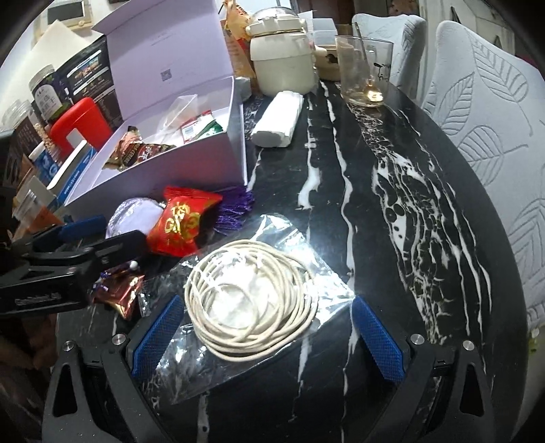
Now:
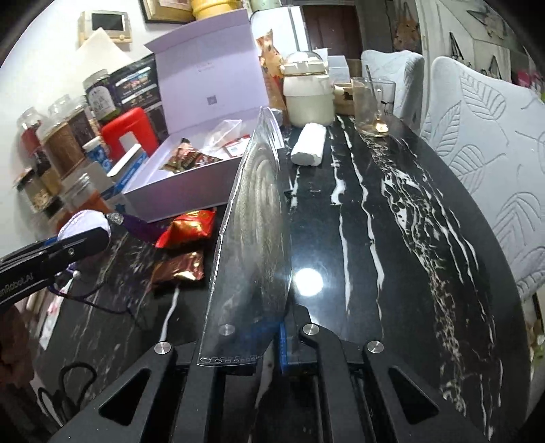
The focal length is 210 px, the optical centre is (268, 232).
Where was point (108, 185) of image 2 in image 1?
[51, 198]
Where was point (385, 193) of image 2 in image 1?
[377, 190]
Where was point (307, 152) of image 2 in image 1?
[271, 131]
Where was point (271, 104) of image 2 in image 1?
[236, 72]
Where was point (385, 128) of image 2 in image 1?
[379, 97]
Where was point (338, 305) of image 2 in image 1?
[287, 374]
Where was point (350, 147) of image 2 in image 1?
[333, 120]
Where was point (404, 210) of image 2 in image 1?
[403, 217]
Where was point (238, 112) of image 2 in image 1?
[197, 84]
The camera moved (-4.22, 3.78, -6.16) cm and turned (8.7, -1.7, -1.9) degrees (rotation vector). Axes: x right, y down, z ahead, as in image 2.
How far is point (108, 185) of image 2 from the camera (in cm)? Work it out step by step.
In image 1: (51, 198)
Lens distortion: too large to triangulate
Depth by eye ≈ 22.5 cm
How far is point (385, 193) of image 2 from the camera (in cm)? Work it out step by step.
In image 1: (377, 190)
Lens distortion: too large to triangulate
Depth by eye ≈ 22.0 cm
